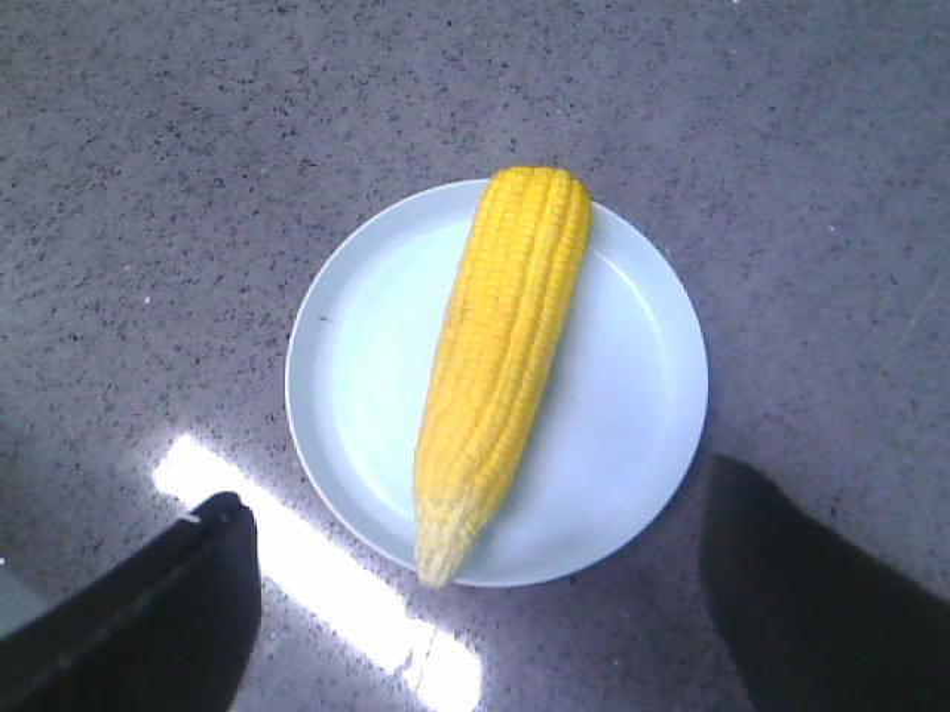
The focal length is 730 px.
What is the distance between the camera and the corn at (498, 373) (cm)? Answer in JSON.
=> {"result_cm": 29}
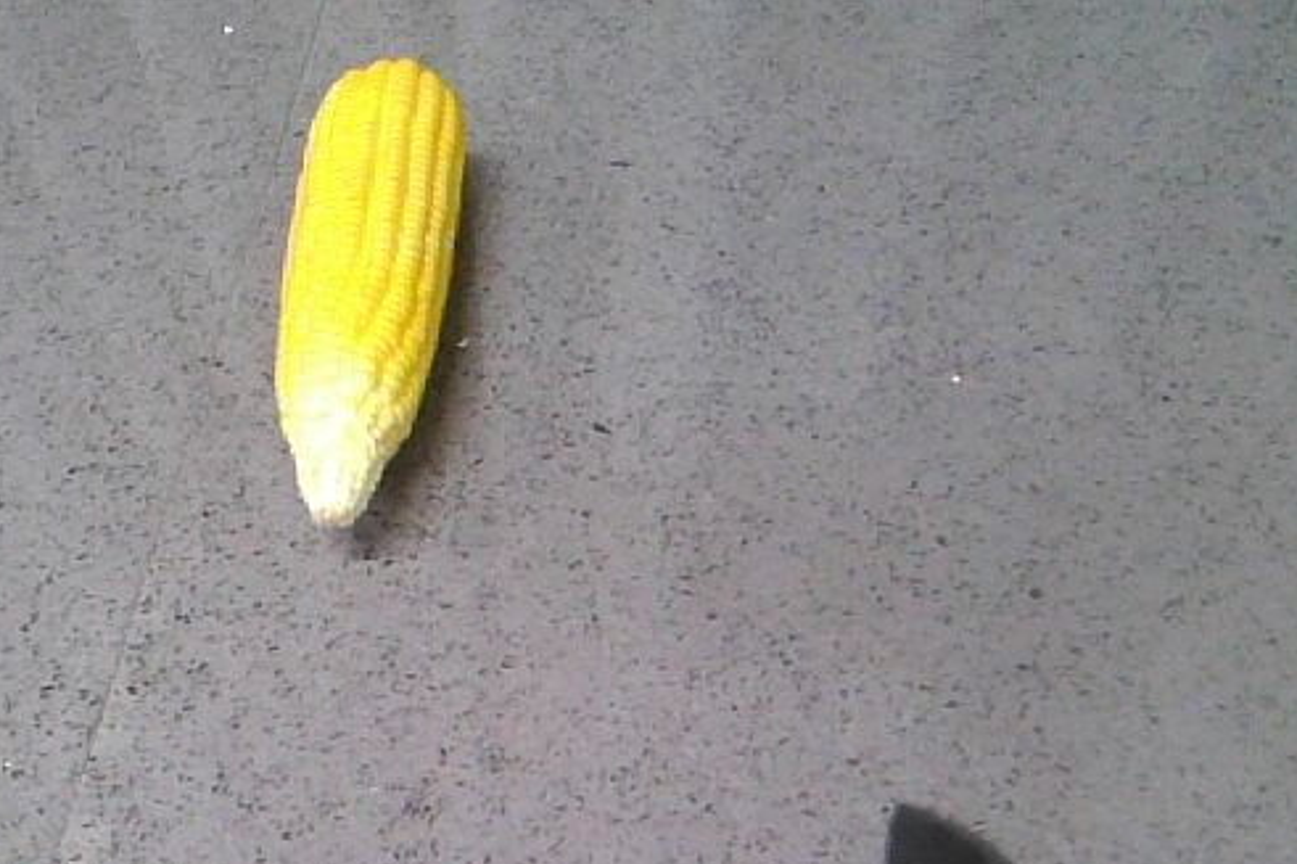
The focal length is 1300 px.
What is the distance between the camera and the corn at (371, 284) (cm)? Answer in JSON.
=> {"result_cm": 36}
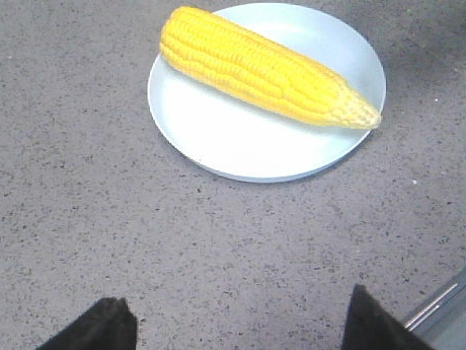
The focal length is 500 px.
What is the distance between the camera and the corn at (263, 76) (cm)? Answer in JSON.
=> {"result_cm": 36}
